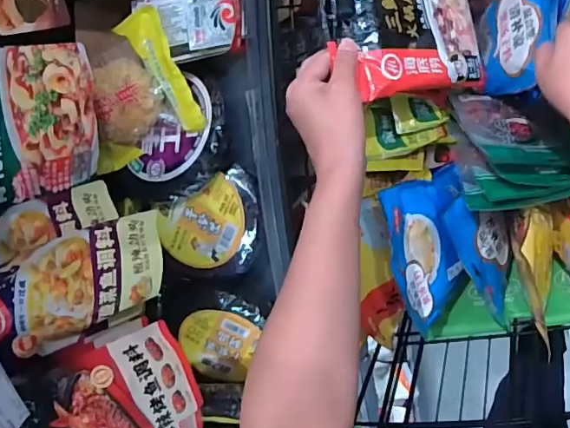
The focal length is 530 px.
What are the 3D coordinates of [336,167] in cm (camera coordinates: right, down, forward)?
(4.5, -4.0, 46.0)

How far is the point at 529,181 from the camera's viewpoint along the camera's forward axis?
0.507 metres

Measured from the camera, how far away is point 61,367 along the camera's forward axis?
584mm

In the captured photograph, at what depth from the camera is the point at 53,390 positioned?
55.6cm

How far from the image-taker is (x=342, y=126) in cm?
46.4

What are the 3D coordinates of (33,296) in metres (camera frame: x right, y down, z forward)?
(-0.276, 0.091, 0.521)

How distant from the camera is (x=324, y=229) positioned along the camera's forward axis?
17.57 inches

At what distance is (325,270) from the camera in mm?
432

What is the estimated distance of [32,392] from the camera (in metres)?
0.540

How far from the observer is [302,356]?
1.299 feet

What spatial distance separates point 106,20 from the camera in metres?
0.773

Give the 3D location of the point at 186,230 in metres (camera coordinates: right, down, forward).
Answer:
(-0.157, 0.027, 0.830)
